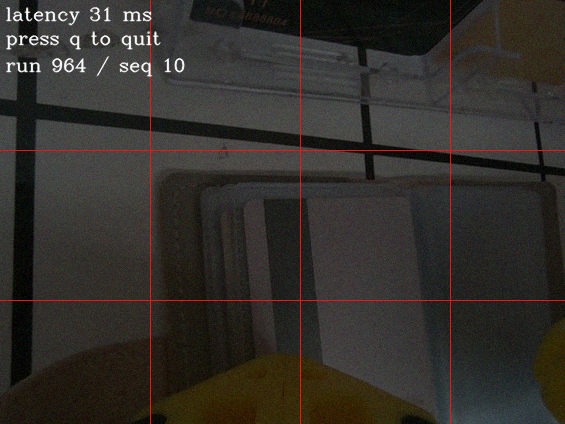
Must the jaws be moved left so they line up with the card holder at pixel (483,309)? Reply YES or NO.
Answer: NO
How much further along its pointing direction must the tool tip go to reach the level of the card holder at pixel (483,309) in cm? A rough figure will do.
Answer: about 4 cm
